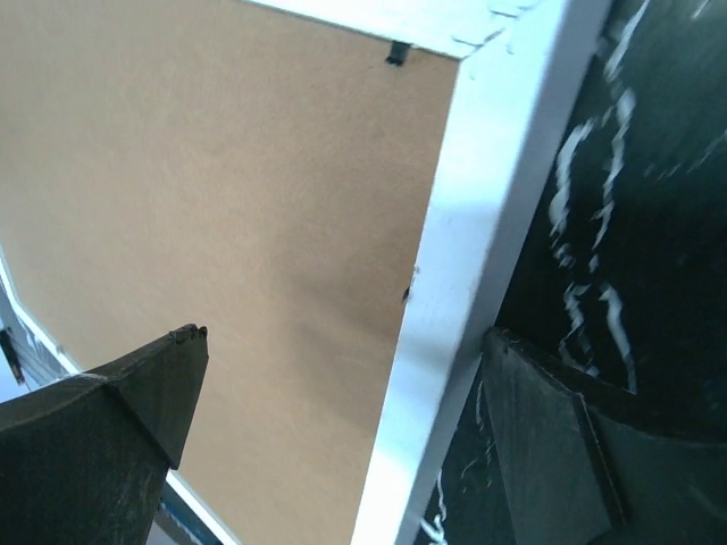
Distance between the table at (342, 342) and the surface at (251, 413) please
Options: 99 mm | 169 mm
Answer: 99 mm
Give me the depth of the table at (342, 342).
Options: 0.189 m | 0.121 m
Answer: 0.189 m
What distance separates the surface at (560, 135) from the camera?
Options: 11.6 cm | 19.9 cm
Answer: 11.6 cm
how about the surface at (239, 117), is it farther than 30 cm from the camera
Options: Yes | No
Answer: No
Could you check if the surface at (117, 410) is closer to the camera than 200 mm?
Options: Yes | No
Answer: Yes
